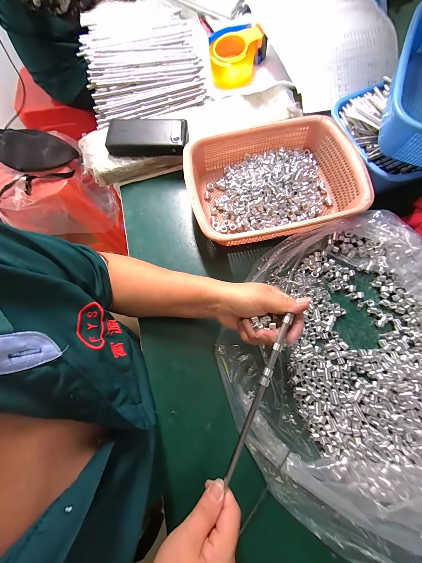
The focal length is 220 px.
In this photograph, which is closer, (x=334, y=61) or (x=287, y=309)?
(x=287, y=309)

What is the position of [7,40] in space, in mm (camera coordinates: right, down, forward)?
(-641, -759, 706)

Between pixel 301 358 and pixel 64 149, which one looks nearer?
pixel 301 358

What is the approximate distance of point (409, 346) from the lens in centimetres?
35.4

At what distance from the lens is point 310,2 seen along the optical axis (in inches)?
20.76

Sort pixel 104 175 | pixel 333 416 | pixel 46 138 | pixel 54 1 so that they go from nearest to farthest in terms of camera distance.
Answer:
pixel 333 416 < pixel 104 175 < pixel 54 1 < pixel 46 138

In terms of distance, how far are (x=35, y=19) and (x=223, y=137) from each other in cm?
72.9

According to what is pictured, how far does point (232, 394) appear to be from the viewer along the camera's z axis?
333 millimetres

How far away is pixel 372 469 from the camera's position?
0.302 metres

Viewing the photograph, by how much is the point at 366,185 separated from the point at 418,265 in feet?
0.513

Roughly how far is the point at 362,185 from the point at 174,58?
48.0 centimetres

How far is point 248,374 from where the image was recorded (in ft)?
1.167

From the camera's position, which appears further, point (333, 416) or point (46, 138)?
point (46, 138)

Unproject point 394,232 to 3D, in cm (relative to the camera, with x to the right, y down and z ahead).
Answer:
(31.6, -8.5, 38.7)

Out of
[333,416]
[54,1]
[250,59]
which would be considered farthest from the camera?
[54,1]

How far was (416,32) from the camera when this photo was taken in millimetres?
352

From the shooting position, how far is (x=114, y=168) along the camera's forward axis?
1.442 feet

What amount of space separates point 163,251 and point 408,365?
440mm

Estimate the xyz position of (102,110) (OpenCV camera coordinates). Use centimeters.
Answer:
(-22.8, -35.8, 47.1)

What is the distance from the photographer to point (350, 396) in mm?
337

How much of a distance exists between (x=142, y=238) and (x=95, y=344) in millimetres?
256

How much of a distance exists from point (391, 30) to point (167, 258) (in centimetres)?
66.8

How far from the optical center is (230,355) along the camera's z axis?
0.367 m
